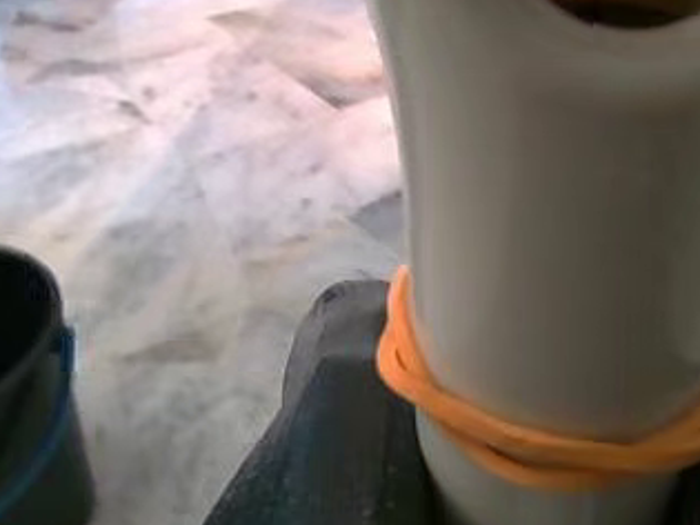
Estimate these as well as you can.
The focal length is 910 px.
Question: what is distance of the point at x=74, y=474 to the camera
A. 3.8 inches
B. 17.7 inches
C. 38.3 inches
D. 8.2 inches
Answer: C

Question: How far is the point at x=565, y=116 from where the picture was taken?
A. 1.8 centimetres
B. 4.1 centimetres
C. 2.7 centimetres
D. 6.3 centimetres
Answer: D

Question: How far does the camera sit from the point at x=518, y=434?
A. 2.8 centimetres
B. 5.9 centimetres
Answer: B

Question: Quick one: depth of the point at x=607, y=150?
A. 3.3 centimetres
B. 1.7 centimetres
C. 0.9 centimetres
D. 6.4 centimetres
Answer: D

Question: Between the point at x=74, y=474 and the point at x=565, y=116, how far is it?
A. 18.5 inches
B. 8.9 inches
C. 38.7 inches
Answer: C

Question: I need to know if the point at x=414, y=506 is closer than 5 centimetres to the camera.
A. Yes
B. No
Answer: B

